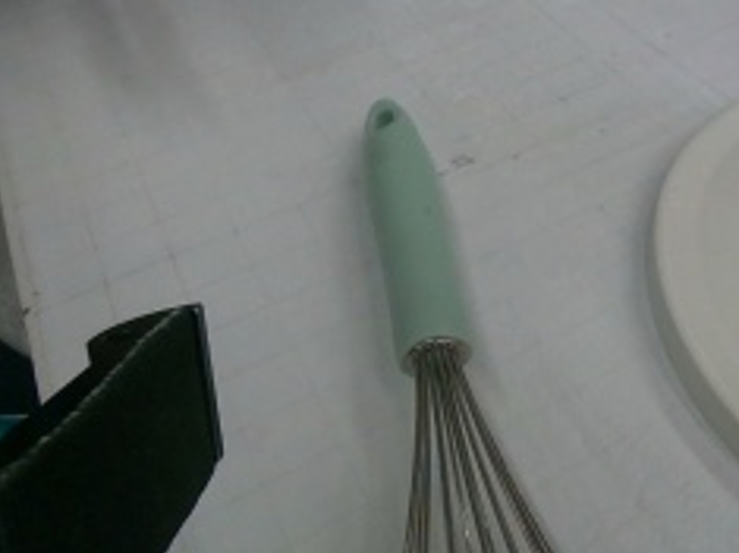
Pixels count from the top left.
Question: Compare the spot at (671, 252) with the spot at (278, 155): which one is closer to the camera?
Answer: The spot at (671, 252)

Question: Checking: how far is the spot at (400, 290) from my camera right now? [centimetres]
Answer: 20.1 cm

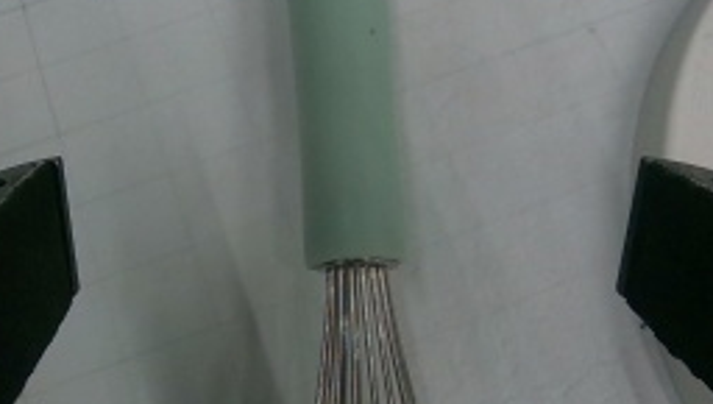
Question: Compare the spot at (165, 160) with the spot at (371, 196): which one is closer to the camera?
Answer: The spot at (371, 196)

Question: Checking: how far is the spot at (268, 54) from my camera right now? [centimetres]
Answer: 15.7 cm

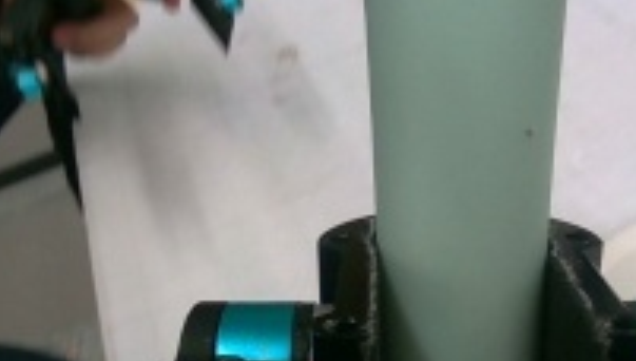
Question: Compare the spot at (42, 182) with the spot at (36, 311): which one is closer to the camera?
Answer: The spot at (36, 311)

Question: Checking: how far is the spot at (333, 80) from my camera right now? [centimetres]
Answer: 49.4 cm

